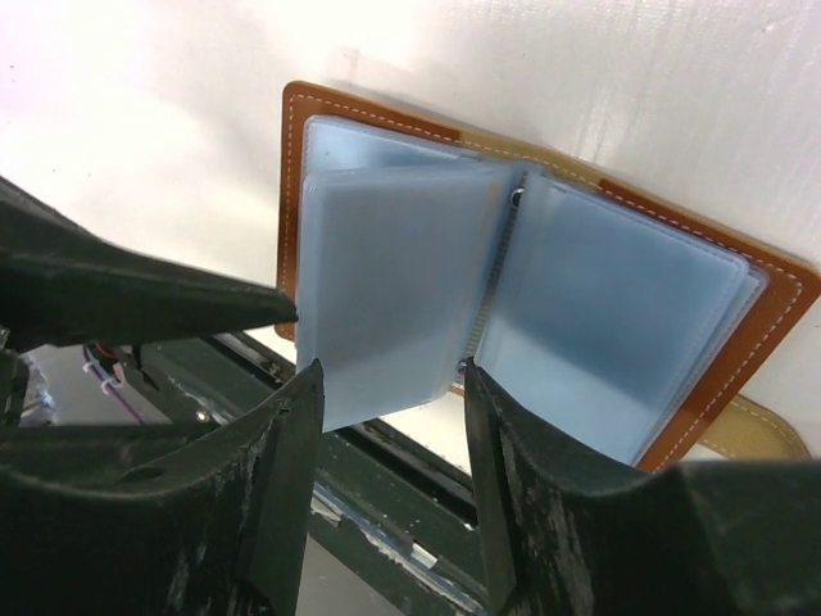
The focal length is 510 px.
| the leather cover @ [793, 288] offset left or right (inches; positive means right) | +3.9 |
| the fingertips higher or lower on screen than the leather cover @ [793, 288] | lower |
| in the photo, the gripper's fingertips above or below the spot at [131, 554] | above |
